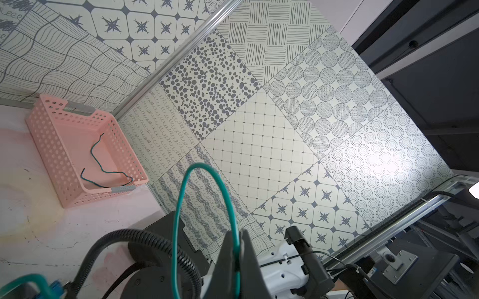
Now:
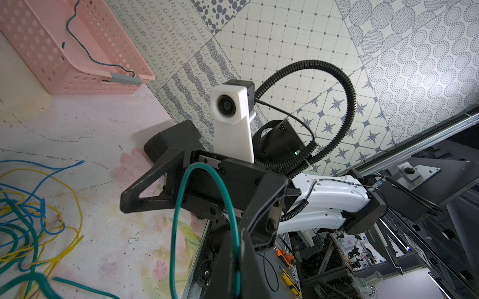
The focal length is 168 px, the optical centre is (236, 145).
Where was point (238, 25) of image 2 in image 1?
[218, 134]
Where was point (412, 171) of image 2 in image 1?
[393, 259]
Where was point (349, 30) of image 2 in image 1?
[301, 136]
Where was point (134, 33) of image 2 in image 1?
[142, 141]
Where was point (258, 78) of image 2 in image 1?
[235, 171]
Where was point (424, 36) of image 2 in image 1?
[360, 139]
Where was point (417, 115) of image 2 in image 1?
[380, 200]
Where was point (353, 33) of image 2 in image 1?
[304, 138]
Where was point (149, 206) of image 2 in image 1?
moved
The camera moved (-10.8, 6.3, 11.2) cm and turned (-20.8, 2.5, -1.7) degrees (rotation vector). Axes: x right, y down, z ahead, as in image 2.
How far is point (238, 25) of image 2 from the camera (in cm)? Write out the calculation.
In image 1: (218, 134)
Lens distortion: small, but non-square pixels can throw off triangulation
Depth by eye ≈ 53.5 cm
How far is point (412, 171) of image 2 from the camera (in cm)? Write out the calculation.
In image 1: (393, 259)
Lens distortion: small, but non-square pixels can throw off triangulation
Depth by eye ≈ 58.1 cm
